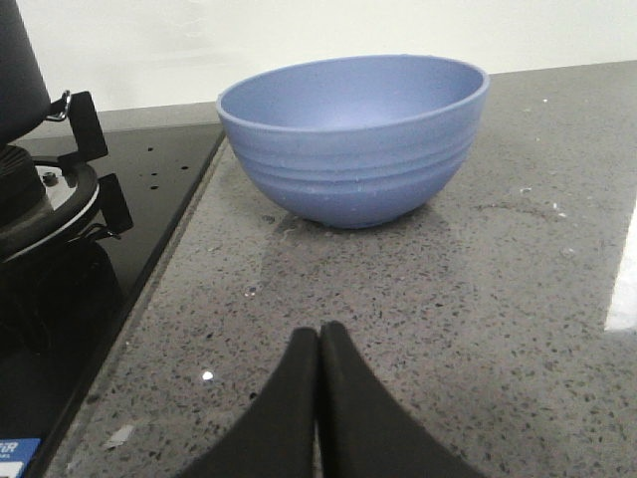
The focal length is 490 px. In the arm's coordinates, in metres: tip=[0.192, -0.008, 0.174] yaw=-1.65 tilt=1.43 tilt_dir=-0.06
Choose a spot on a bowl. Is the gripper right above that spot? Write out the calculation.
Bowl: at (353, 138)
Where the gripper would land: below the picture
Error right in the picture ≈ 0.017 m
Error up in the picture ≈ 0.119 m
Picture right, in the arm's axes = (cos(yaw), sin(yaw)) = (cos(-1.65), sin(-1.65)) = (-0.079, -0.997)
Picture up, in the arm's axes = (-sin(yaw), cos(yaw)) = (0.997, -0.079)
Move = error right · picture right + error up · picture up = 0.017 · (-0.079, -0.997) + 0.119 · (0.997, -0.079) = (0.117, -0.026) m
Goal = tip + move = (0.192, -0.008) + (0.117, -0.026) = (0.309, -0.034) m
Distance to move = √(0.117² + (-0.026)²) = 0.120 m
Lined up (within 0.02 m)? 0.120 ≥ 0.02, so no
